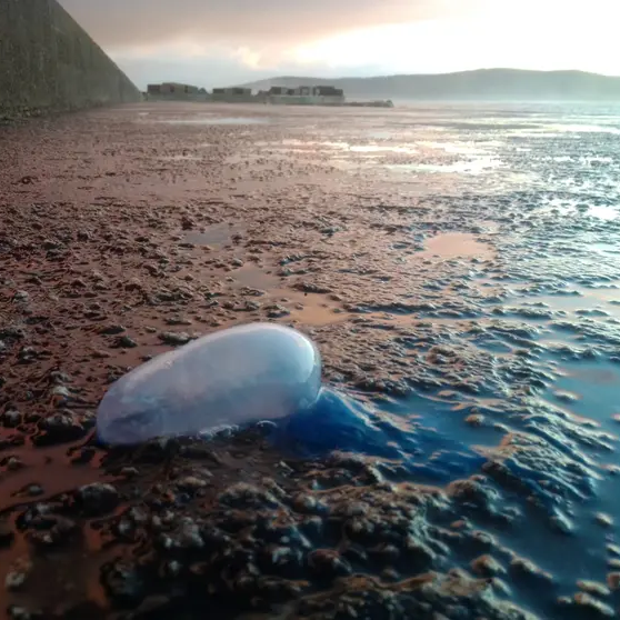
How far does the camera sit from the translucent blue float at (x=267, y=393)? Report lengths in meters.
0.458
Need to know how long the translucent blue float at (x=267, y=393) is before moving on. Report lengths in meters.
0.210
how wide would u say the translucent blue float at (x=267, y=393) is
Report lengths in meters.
0.065
